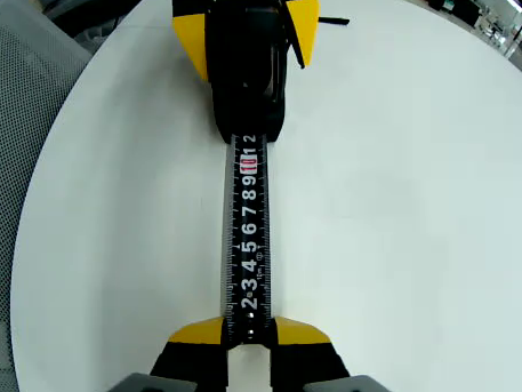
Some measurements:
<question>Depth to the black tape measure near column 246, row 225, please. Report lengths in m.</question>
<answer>0.132</answer>
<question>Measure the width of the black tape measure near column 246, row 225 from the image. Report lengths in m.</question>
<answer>0.023</answer>
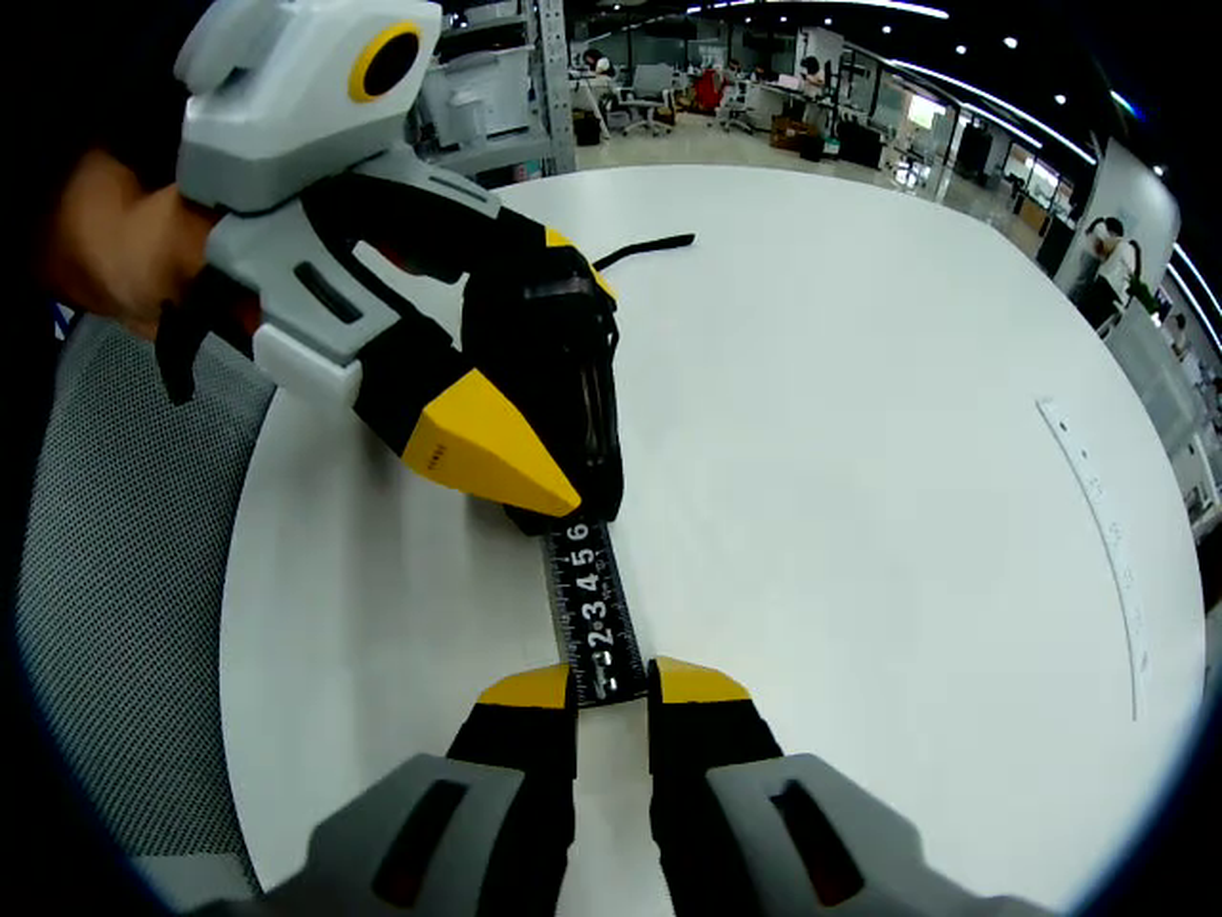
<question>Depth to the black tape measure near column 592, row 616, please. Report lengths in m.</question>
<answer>0.123</answer>
